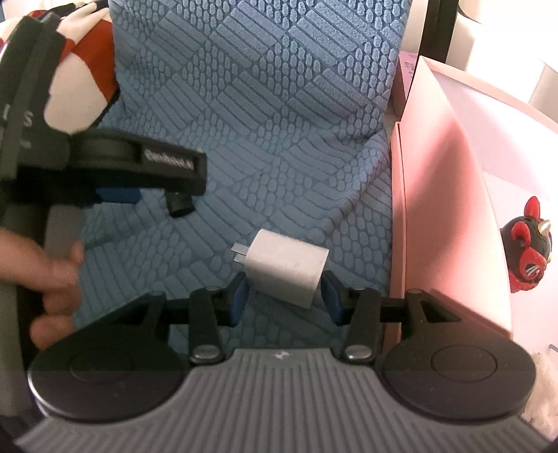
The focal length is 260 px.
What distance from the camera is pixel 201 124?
0.271m

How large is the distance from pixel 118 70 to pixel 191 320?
1.070ft

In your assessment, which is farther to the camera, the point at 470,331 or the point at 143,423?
the point at 470,331

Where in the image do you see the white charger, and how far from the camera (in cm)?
(286, 267), 12.0 cm

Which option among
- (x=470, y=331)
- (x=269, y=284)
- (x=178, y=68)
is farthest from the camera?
(x=178, y=68)

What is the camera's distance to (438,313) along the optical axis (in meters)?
0.074

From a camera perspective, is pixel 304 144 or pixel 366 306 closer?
pixel 366 306

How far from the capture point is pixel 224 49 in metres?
0.227

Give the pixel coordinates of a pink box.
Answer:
[446,195]

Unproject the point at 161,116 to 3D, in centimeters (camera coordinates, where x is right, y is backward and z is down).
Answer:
(-14.7, -26.8, -12.9)

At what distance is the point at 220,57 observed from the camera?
0.233 metres

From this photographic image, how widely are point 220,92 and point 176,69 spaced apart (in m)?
0.063

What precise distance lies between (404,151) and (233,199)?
0.520ft

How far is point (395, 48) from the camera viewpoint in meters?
0.192

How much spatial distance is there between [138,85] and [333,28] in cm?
23.2

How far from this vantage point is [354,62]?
0.216 metres

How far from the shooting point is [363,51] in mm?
204

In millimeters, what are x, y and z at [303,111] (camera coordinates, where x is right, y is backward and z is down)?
(20, -262, -122)

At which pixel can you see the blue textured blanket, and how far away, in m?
(279, 105), 0.262 m

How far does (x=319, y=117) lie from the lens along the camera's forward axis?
26.3 centimetres
